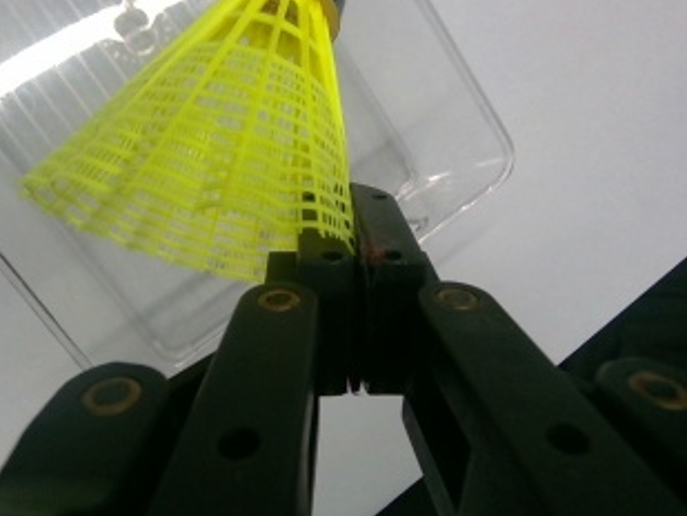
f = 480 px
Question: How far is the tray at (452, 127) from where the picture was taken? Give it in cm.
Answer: ~29.7 centimetres.

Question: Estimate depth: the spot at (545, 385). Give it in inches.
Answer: ~2.5 inches.

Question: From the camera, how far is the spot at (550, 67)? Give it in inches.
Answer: ~13.5 inches.

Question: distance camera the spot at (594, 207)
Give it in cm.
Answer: ~34.3 centimetres.

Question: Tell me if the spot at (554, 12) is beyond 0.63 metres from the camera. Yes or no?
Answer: No.

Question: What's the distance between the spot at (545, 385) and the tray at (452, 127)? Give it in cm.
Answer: ~25.6 centimetres.

